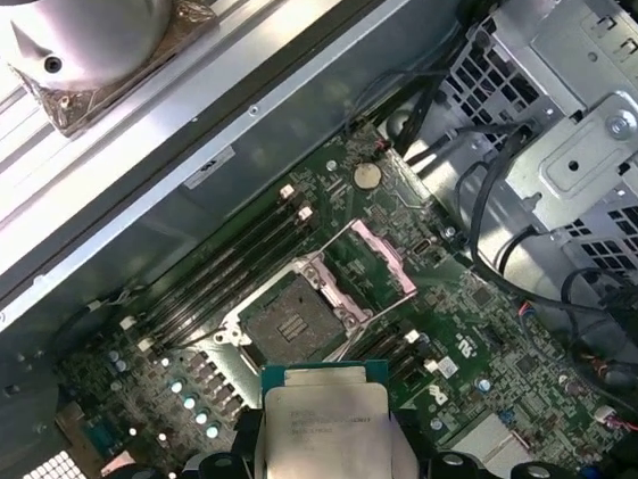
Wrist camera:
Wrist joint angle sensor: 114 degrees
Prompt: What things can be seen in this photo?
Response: A green circuit board in a metal case, a processor held by a gripper, a socket with a metal frame, memory slots and black cables are in view.

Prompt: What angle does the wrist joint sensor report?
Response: 114 degrees

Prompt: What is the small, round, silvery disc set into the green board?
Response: It is a coin cell battery.

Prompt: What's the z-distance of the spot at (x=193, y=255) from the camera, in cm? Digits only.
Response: 33

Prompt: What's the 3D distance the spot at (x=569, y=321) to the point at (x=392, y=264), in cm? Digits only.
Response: 16

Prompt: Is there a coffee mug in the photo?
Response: No, there isn't.

